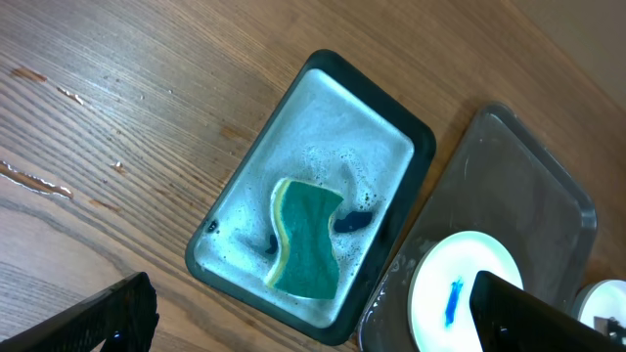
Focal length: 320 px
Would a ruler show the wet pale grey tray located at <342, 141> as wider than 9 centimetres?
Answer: Yep
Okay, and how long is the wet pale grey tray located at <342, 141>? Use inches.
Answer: About 12 inches
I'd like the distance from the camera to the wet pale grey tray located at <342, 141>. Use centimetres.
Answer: About 38 centimetres
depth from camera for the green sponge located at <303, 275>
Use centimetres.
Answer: About 33 centimetres
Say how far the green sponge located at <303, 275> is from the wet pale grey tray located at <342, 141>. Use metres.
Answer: About 0.16 metres
